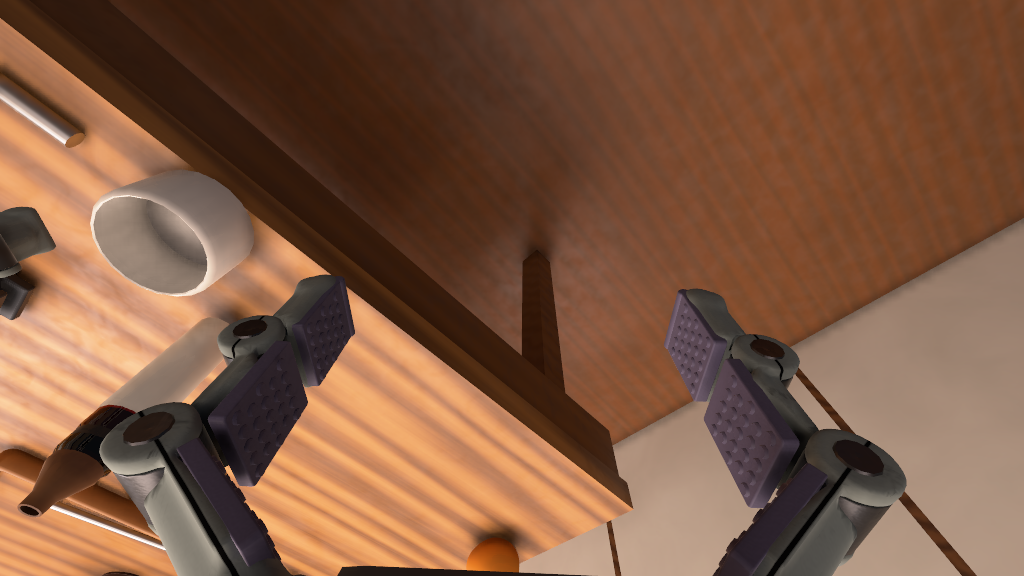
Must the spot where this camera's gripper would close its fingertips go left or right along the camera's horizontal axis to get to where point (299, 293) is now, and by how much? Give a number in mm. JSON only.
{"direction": "left", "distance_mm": 62}

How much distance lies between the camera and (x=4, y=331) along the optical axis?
437 mm

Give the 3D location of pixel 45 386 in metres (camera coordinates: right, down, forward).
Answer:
(-0.532, 0.112, 0.476)

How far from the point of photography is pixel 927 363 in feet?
3.414

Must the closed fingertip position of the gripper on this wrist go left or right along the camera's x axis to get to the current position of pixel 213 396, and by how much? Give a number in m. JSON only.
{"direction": "left", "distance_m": 0.063}

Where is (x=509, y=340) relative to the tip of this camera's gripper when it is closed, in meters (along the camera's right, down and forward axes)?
(-0.007, 0.162, 1.208)

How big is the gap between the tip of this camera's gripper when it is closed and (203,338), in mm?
366

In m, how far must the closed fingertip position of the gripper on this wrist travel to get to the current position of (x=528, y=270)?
0.985

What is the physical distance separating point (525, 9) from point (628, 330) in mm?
909

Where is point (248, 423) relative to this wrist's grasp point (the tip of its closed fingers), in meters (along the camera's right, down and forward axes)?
(-0.056, 0.022, -0.050)

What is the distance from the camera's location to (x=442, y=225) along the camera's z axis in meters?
1.156

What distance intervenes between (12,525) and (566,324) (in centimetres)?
116.7

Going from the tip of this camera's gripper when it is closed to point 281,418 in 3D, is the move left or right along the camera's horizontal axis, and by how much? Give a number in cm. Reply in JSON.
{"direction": "left", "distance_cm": 5.6}

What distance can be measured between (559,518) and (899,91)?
1.195m

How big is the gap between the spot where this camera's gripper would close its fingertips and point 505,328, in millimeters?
1191

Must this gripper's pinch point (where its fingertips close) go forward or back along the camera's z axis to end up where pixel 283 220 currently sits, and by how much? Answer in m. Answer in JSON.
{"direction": "forward", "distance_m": 0.249}

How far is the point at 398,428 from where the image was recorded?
1.625ft

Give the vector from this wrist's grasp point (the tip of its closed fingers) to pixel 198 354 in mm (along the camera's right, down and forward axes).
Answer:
(-273, 51, 224)

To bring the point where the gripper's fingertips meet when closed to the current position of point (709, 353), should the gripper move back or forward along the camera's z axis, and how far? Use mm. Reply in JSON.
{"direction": "back", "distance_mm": 28}

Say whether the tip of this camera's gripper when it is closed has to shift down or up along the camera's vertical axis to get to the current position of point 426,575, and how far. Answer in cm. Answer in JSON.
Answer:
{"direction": "down", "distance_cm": 2.8}
